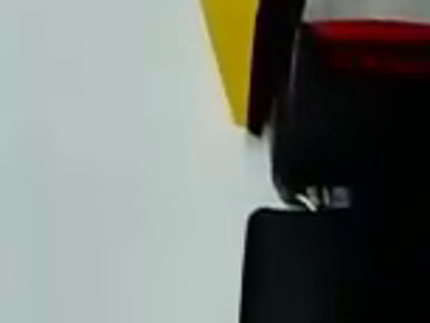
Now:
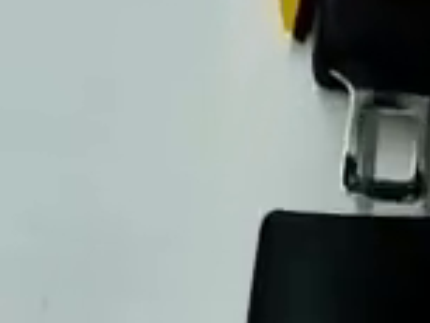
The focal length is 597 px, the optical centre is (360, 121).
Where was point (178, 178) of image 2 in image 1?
[157, 174]
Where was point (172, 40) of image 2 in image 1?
[140, 18]
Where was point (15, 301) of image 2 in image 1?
[5, 318]
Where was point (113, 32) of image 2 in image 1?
[78, 13]
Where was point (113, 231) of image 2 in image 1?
[95, 236]
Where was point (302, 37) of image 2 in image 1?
moved
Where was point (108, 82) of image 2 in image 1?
[76, 70]
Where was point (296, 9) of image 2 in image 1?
moved
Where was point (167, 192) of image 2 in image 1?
[146, 190]
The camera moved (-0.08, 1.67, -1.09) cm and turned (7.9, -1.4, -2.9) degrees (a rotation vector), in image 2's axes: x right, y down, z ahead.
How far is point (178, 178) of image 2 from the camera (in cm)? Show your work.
Match in image 1: (157, 174)
Lens distortion: too large to triangulate
Depth ≈ 16.4 cm
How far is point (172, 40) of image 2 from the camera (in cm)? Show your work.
Match in image 1: (140, 18)
Lens distortion: too large to triangulate
Depth ≈ 19.8 cm
